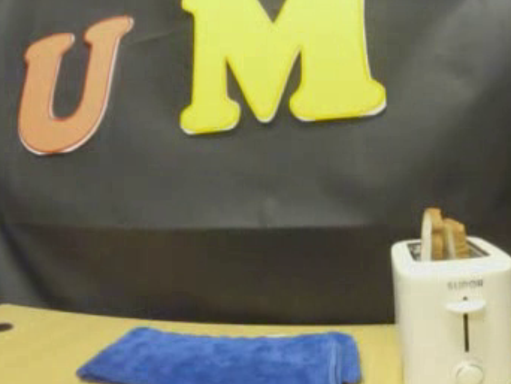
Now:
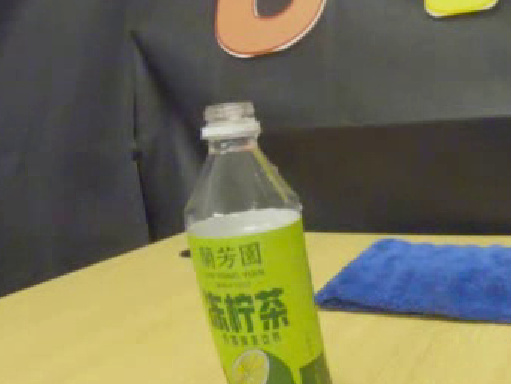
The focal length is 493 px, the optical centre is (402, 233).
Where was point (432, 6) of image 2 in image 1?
[186, 124]
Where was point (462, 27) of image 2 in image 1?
[209, 144]
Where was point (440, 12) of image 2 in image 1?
[191, 130]
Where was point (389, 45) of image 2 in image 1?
[151, 156]
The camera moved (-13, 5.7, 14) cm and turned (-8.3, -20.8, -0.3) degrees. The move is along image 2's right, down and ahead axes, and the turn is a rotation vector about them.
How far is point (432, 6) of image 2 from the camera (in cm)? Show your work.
Match in image 1: (186, 124)
Lens distortion: too large to triangulate
Depth by eye ~ 69.3 cm
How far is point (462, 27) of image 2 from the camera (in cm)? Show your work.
Match in image 1: (209, 144)
Lens distortion: too large to triangulate
Depth by eye ~ 68.0 cm
